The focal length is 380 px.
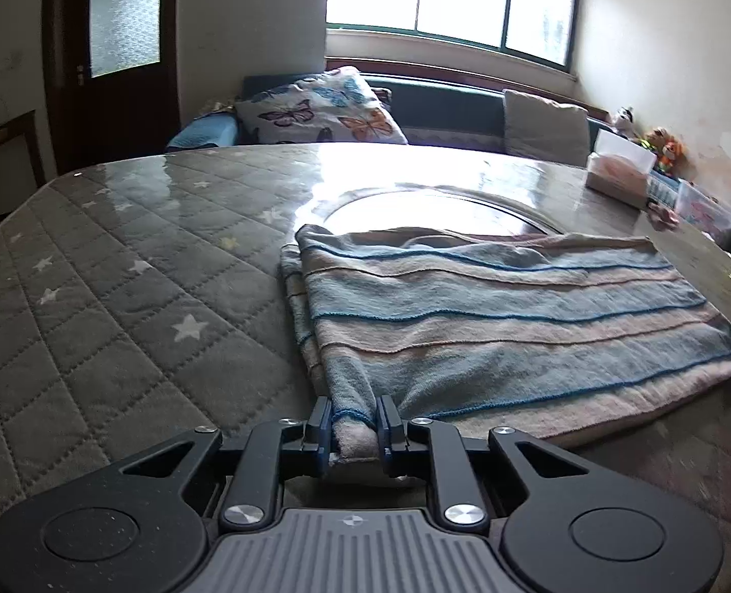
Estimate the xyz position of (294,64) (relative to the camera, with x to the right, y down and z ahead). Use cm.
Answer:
(-36.6, -123.0, 170.2)

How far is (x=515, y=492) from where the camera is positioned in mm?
68

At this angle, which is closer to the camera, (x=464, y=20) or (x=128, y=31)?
(x=128, y=31)

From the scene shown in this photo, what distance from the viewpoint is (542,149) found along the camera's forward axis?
186.8 centimetres

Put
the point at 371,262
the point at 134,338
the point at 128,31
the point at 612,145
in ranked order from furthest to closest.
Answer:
the point at 128,31 > the point at 612,145 > the point at 371,262 > the point at 134,338

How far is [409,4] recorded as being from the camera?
2141 millimetres

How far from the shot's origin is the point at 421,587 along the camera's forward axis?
42mm

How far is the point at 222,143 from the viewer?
1.205 metres

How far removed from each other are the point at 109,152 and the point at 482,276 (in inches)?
95.78

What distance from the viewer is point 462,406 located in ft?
0.579

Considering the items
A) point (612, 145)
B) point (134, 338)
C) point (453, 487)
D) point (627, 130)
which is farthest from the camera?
point (627, 130)

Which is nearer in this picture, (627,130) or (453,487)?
(453,487)

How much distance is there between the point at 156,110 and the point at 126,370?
2198mm

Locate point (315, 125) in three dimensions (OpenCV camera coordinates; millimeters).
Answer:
(-199, -705, 1439)

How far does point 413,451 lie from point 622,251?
1.315ft

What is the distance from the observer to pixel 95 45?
152.0 cm

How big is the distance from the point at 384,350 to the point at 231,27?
204.5cm

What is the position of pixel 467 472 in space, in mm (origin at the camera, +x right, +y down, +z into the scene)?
(23, 38, 74)

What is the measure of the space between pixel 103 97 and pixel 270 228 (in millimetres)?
2292

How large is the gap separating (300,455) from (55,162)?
8.401 feet

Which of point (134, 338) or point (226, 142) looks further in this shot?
point (226, 142)

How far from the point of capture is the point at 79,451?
14.3 centimetres

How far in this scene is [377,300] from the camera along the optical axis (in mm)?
240
